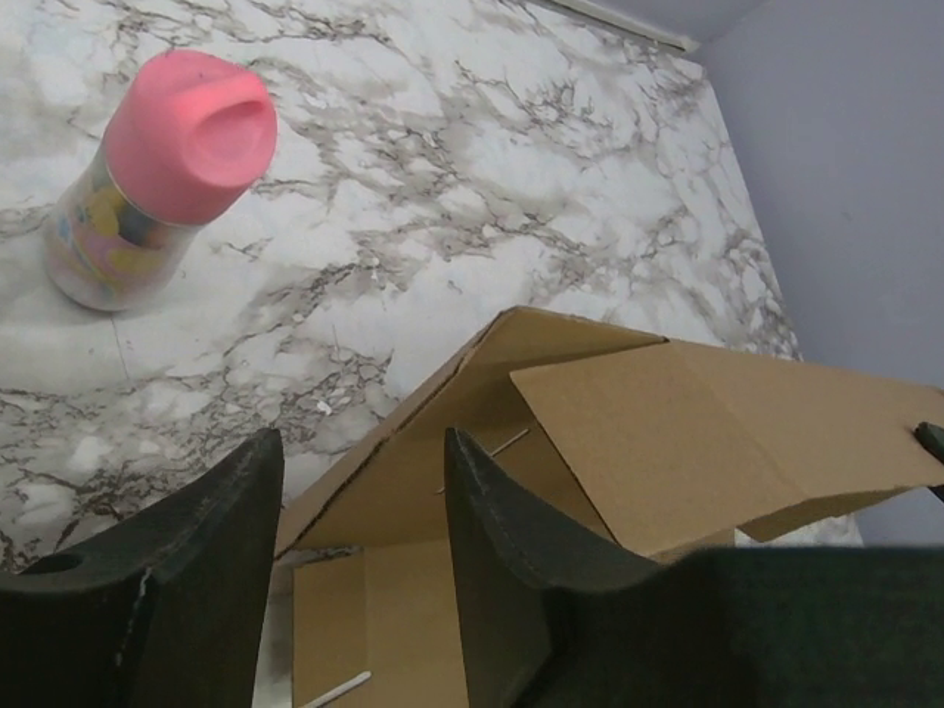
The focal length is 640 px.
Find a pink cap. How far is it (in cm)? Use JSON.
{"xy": [192, 126], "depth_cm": 16.5}
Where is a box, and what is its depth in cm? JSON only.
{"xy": [683, 441], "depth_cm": 16.4}
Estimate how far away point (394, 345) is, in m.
0.36
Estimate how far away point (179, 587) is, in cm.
6.9
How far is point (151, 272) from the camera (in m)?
0.23
